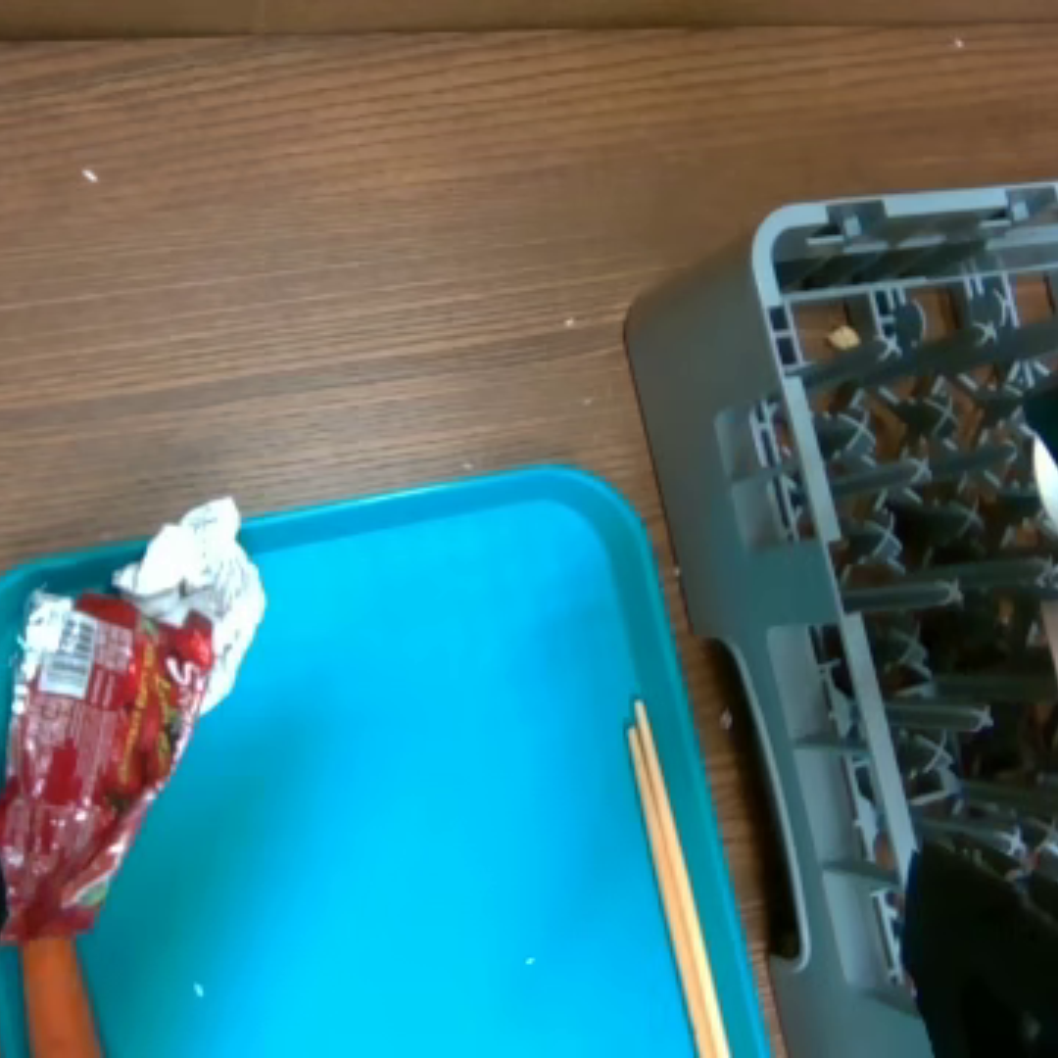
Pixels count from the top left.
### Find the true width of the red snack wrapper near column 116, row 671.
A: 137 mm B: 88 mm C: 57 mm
C

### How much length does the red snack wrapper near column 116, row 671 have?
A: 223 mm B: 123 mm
B

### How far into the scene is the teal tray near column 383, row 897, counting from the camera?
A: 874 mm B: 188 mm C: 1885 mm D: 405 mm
D

